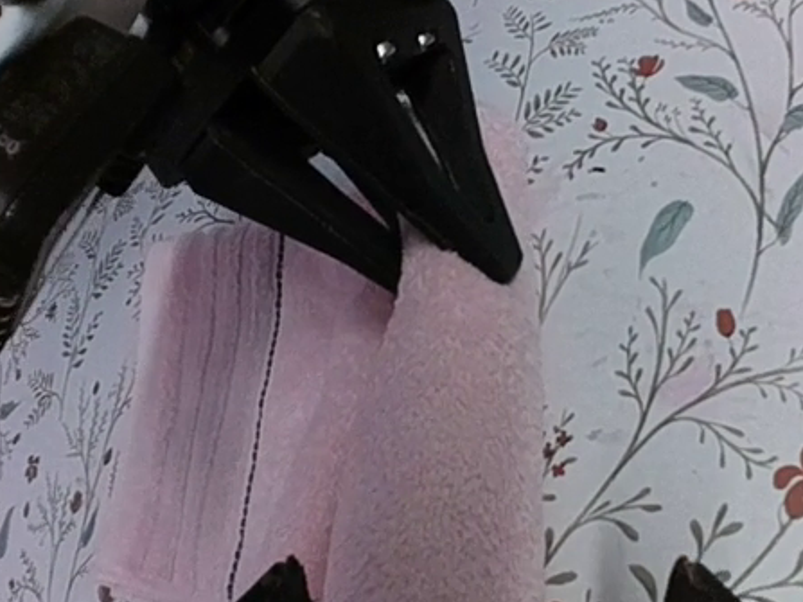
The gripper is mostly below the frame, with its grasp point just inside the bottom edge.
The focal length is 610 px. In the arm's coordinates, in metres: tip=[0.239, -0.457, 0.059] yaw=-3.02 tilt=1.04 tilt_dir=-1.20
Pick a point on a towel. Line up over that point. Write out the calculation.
Towel: pixel (317, 437)
Going straight down, the gripper lands at: (574, 600)
Offset right in the image ≈ -0.081 m
Offset up in the image ≈ 0.051 m
Image right, in the arm's axes = (cos(yaw), sin(yaw)) = (cos(-3.02), sin(-3.02)) = (-0.993, -0.121)
Image up, in the arm's axes = (-sin(yaw), cos(yaw)) = (0.121, -0.993)
Move = offset right × image right + offset up × image up = -0.081 × (-0.993, -0.121) + 0.051 × (0.121, -0.993) = (0.087, -0.041) m
New position = tip + move = (0.239, -0.457) + (0.087, -0.041) = (0.326, -0.498) m
Length of the move = √(0.087² + (-0.041)²) = 0.096 m
Lined up before moving (within 0.02 m)? 0.096 ≥ 0.02, so no
